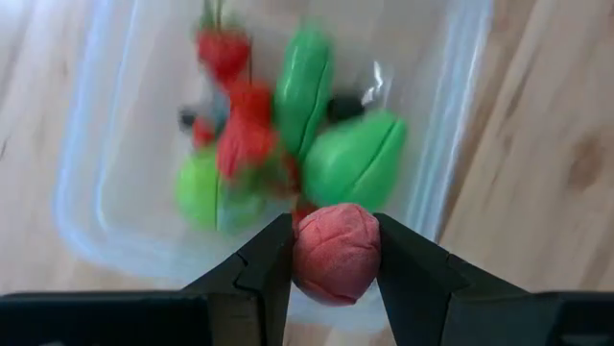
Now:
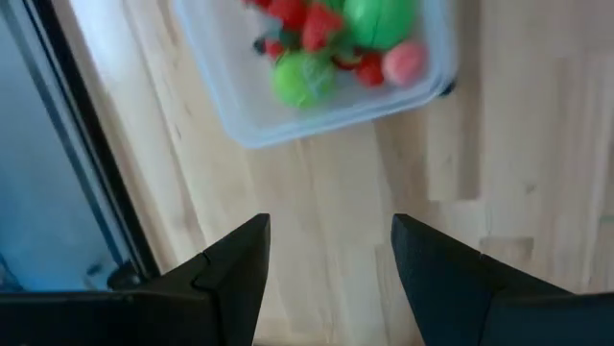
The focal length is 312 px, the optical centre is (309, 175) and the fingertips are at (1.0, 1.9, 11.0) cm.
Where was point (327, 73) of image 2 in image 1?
[252, 204]
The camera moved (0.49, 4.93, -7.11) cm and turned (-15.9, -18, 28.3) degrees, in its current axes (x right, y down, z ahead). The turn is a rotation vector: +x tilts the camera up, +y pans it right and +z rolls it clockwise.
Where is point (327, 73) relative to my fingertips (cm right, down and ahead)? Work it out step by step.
Match in image 1: (252, 204)
Lens distortion: small
With the camera's turn undone = (252, 204) rotated by (15.9, 18, -28.3) degrees = (347, 119)
Shift in y = 119 - 73 = 46 px
Pixels from centre = 119 - 175 = -56 px
Depth = (focal length × move down - pixels from centre × move ahead) / shift = (312 × 4.93 - (-56) × (-7.11)) / 46 = (1538.16 - 398.16) / 46 = 1140 / 46 = 24.8 cm
Right of the camera = (x - centre x) × depth / focal length = (327 - 309) × 24.8 / 312 = 1.4 cm
Down from the camera = (y - centre y) × depth / focal length = (73 - 175) × 24.8 / 312 = -8.1 cm
Offset = (right, down, depth) - fingertips = (1.4, -8.1, 24.8) - (1.0, 1.9, 11.0) = (0.4, -10.0, 13.8) cm
Would closing now pinch that exact spot? no
